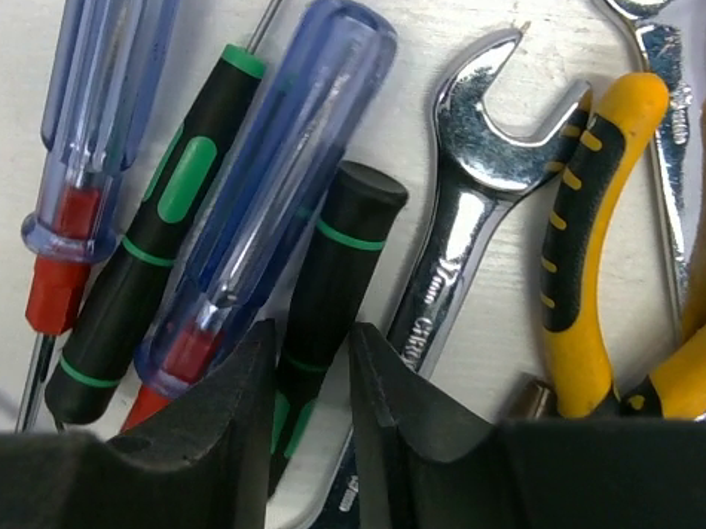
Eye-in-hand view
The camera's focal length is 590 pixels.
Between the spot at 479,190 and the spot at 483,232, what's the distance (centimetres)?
Approx. 1.0 cm.
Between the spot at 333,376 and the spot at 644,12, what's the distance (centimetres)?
Approx. 11.1 cm.
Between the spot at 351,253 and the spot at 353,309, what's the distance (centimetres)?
Approx. 1.7 cm.
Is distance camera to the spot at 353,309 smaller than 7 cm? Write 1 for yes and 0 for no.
0
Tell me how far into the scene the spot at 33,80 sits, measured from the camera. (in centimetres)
Approx. 12.5 cm.
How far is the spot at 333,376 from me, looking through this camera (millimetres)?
Approx. 156 mm.
